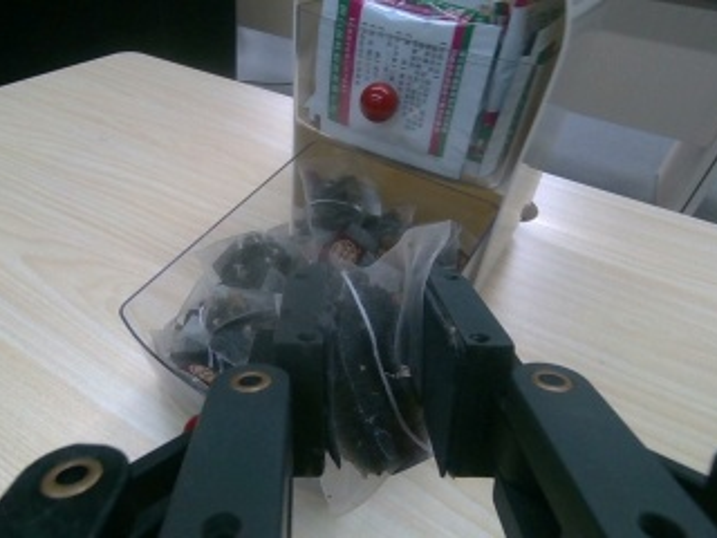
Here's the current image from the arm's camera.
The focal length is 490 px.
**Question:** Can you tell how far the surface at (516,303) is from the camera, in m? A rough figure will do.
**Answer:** 0.34 m.

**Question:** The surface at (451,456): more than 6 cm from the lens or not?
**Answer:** Yes.

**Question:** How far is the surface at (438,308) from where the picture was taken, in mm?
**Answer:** 87 mm.

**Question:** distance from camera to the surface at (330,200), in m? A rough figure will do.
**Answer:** 0.27 m.

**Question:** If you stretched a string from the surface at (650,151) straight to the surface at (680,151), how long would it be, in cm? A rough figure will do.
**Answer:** 18 cm.

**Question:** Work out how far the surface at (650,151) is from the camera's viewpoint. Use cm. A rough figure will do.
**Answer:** 183 cm.

